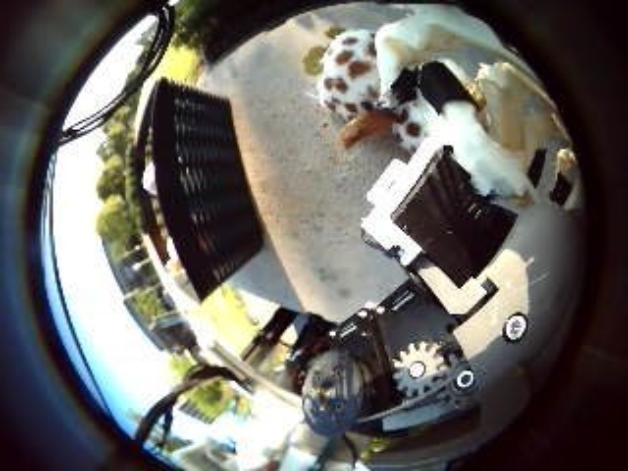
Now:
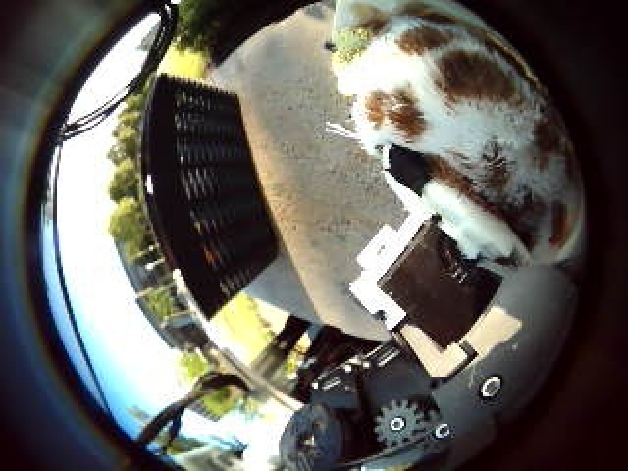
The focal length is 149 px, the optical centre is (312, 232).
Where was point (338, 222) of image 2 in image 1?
[314, 216]
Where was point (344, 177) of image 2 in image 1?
[319, 177]
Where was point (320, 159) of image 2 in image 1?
[300, 161]
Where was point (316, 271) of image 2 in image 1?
[298, 261]
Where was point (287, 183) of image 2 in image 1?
[272, 181]
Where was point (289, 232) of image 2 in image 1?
[273, 225]
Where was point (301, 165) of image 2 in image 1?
[284, 166]
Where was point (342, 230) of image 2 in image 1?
[318, 223]
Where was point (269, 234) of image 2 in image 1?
[255, 227]
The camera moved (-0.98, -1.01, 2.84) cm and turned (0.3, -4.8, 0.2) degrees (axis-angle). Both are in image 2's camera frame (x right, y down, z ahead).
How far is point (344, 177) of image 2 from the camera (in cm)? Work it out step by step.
In image 1: (319, 177)
Lens distortion: small
With the camera's turn undone = (319, 177) rotated by (-0.3, 4.8, -0.2) degrees = (331, 177)
Shift in x = 331 - 344 = -13 px
Pixels from centre = 331 - 312 = 19 px
Depth = (focal length * move right - pixels from centre * move ahead) / shift = (149 * (-0.98) - 19 * 2.84) / (-13) = (-146.02 - 53.96) / (-13) = -199.98 / (-13) = 15.4 cm
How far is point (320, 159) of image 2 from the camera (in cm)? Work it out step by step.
In image 1: (300, 161)
Lens distortion: small
With the camera's turn undone = (300, 161) rotated by (-0.3, 4.8, -0.2) degrees = (312, 162)
Shift in x = 312 - 320 = -8 px, too small to triangulate
Estimated depth ~ 15.3 cm
